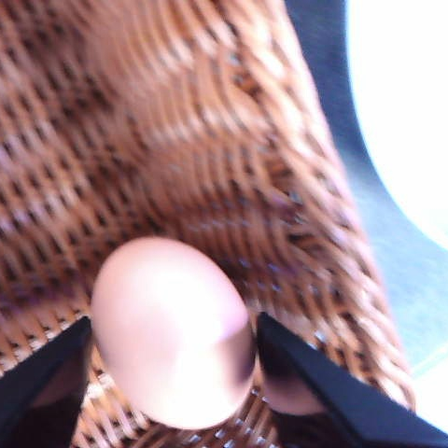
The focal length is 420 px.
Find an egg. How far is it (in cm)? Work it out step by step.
Location: (173, 333)
Edge pixels: (128, 242), (218, 422)
Size in the image = sqrt((218 - 128)^2 + (422 - 242)^2) = 201 px
Actual size: about 5.3 cm
Depth = focal length * actual size / size in the image = 420 * 5.3 / 201 = 11.1 cm
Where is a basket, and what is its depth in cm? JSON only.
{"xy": [71, 128], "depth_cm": 13.2}
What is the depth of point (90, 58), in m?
0.128
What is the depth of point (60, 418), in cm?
9.6
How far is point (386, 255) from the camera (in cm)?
18.9
